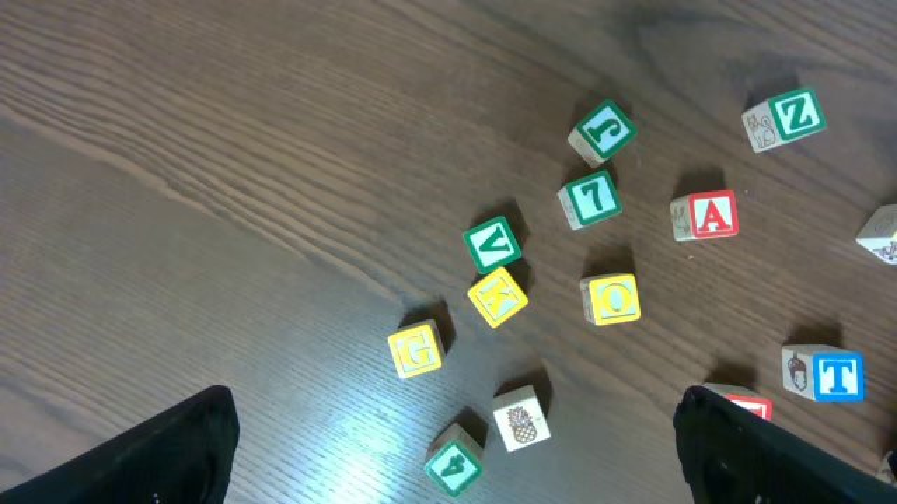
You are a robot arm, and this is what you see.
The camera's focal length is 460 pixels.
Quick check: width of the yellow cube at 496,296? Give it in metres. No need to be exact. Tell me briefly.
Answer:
Maybe 0.03 m.
